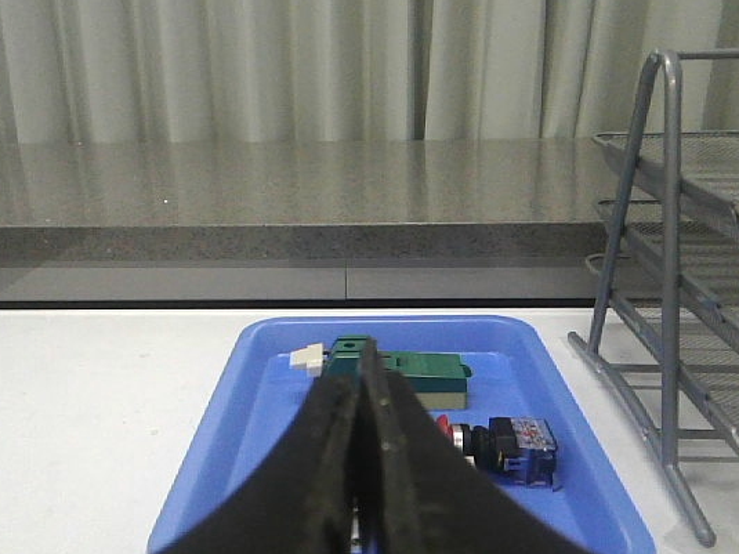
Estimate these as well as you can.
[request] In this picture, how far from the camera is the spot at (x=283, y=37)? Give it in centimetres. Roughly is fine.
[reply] Looks like 117cm.
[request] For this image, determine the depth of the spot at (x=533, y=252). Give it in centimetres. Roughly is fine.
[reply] 72cm.
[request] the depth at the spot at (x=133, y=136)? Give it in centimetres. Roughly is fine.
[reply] The camera is 124cm from the spot at (x=133, y=136).
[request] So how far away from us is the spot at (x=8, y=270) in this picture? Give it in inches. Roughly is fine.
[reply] It's 29in away.
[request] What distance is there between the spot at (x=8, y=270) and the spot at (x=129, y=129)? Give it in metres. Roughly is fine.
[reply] They're about 0.58m apart.
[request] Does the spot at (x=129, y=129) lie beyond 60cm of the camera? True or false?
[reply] True.
